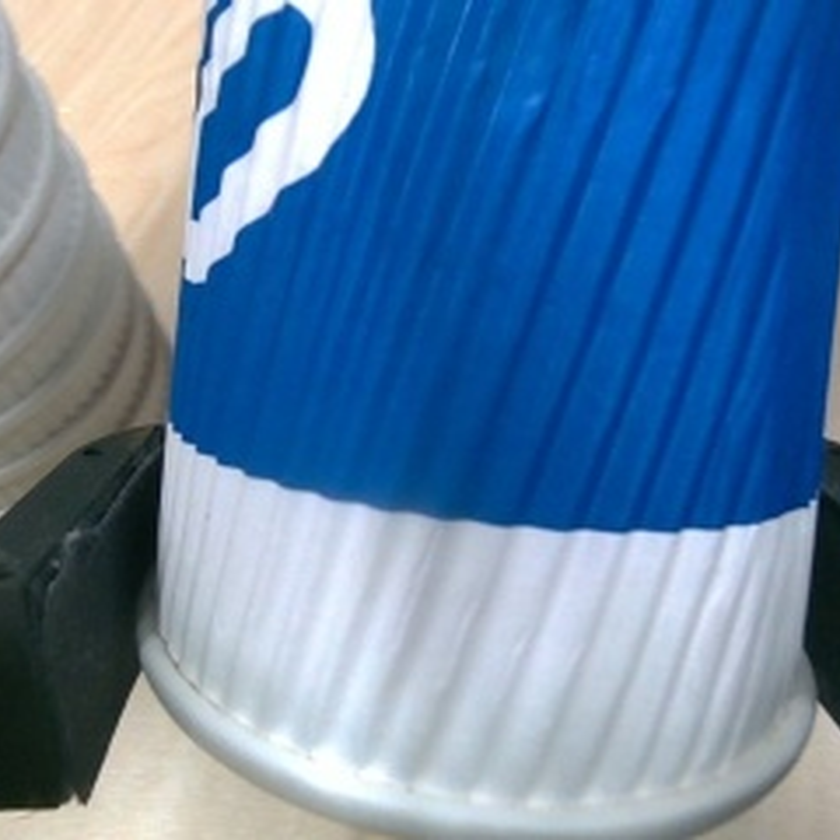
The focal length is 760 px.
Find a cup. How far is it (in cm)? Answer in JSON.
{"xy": [495, 435], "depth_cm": 5.7}
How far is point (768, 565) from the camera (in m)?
0.062
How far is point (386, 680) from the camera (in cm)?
6.3
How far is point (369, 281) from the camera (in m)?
0.057
